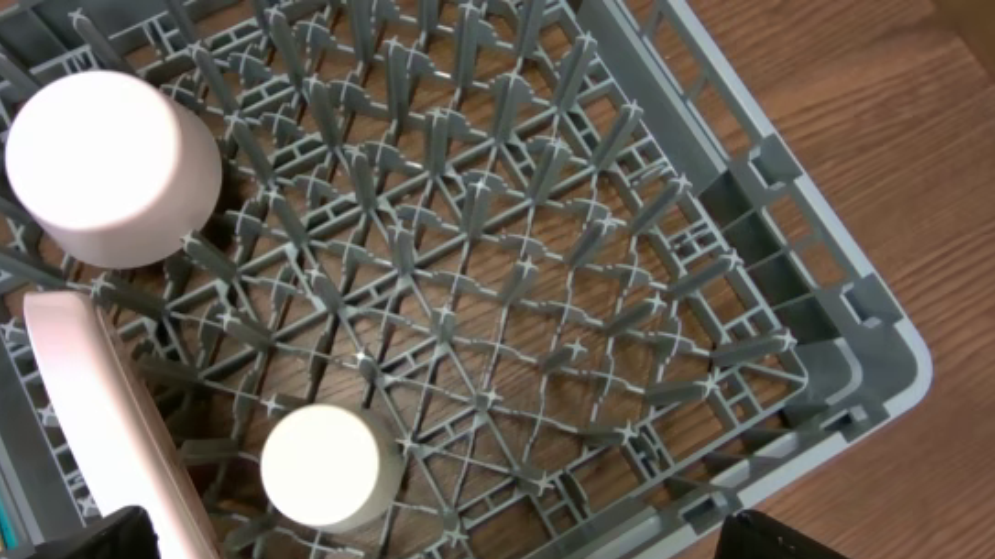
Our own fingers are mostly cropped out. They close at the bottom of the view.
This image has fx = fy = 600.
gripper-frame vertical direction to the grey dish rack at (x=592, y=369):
down
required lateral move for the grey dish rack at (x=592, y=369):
right
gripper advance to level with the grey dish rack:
28.1 cm
